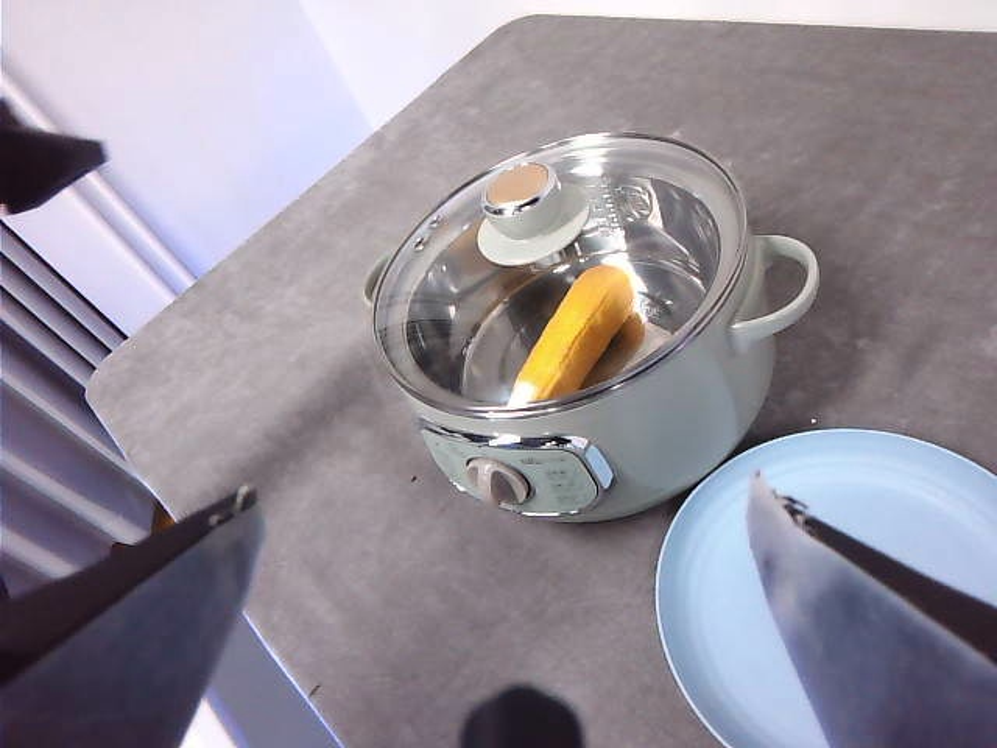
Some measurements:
1. How far does the TCP still need to travel forward to reach the level of the light-blue plate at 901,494? No need to be exact.
About 23 cm.
2. With a tolerance of 5 cm, is the gripper pointed at the corn at 597,304? True or false?
False.
3. Compared with the jaws, is the light-blue plate on the left or the right?
Right.
4. gripper pushed 10 cm where it points... still short of the corn at 597,304? True or false?
True.
